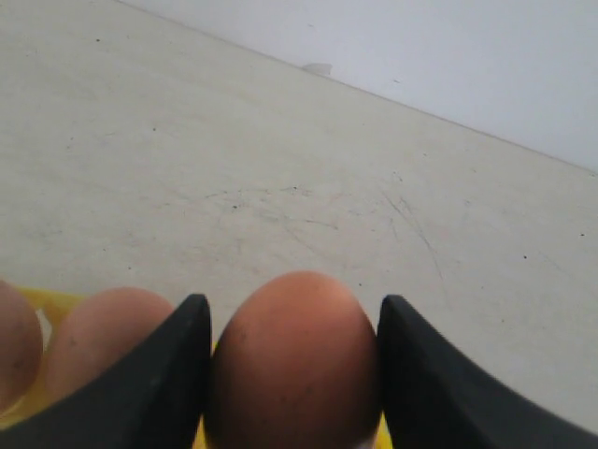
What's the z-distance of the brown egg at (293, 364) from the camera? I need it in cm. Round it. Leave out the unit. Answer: 10
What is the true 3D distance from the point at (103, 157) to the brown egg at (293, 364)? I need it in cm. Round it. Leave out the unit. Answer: 20
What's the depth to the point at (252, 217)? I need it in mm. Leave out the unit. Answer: 250
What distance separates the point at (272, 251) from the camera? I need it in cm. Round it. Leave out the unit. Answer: 24
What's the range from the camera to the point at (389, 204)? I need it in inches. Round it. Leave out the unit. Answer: 11
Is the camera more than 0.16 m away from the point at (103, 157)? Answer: yep
